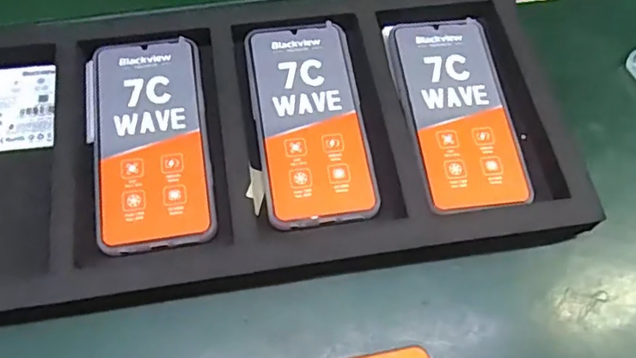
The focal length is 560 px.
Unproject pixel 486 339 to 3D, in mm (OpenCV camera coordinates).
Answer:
(113, 107, 376)

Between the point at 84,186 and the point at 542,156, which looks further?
the point at 542,156

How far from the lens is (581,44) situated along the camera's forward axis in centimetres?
48.8

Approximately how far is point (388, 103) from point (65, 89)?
24.0 cm

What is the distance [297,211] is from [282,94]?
0.095 metres

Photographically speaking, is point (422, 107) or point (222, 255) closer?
point (222, 255)

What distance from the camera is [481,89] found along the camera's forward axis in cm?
43.9

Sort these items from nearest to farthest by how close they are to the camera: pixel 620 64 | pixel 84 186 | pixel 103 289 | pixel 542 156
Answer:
pixel 103 289 < pixel 84 186 < pixel 542 156 < pixel 620 64

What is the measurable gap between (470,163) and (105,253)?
262 mm

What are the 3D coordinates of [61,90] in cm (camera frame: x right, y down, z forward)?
(-18.9, -6.5, 41.6)

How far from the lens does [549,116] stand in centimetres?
41.9

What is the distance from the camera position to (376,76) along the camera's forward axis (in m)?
0.435

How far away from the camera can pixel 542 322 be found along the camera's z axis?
0.381 metres

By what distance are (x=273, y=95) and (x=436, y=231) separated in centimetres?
15.7

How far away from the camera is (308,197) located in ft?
1.296

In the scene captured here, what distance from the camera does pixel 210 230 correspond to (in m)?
0.386

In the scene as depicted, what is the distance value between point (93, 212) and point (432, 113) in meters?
0.253

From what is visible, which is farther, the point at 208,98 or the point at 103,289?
the point at 208,98

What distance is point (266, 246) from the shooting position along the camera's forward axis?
1.197 ft

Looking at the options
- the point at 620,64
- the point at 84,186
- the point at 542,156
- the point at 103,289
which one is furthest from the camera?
the point at 620,64

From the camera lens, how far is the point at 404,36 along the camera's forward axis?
1.495ft

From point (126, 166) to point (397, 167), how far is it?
0.191m

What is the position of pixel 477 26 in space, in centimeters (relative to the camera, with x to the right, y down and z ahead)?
(13.1, -12.5, 46.3)
